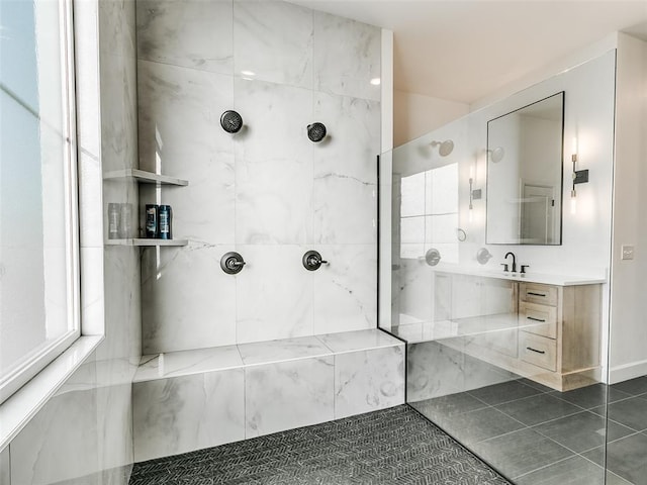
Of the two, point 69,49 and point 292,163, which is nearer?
point 69,49

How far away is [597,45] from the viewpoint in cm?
269

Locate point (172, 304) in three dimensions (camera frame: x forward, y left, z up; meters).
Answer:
(2.02, 0.93, -0.38)

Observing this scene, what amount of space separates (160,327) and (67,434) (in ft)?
3.93

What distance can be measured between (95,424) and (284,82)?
2134mm

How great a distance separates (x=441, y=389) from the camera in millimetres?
2059

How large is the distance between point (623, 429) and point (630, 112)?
207cm

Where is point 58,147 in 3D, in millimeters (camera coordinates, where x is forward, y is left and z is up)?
(1056, 849, 306)

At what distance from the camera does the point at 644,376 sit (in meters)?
1.84

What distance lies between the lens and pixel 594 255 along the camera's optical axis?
132 cm

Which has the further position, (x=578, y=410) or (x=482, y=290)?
(x=482, y=290)

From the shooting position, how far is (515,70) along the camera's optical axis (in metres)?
3.21

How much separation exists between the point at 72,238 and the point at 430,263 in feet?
6.22

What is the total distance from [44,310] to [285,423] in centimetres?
143

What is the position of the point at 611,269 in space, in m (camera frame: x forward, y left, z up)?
(1.28, -1.12, -0.10)

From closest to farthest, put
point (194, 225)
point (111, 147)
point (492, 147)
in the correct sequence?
point (111, 147), point (492, 147), point (194, 225)

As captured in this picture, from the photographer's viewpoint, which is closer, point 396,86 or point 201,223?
point 201,223

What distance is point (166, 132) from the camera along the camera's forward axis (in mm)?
1996

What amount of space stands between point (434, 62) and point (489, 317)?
2471mm

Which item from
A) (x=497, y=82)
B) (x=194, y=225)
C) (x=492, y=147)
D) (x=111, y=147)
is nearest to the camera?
(x=111, y=147)

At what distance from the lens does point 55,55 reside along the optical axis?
1.07 metres

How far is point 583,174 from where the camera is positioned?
4.35 feet

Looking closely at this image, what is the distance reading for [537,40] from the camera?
271 centimetres
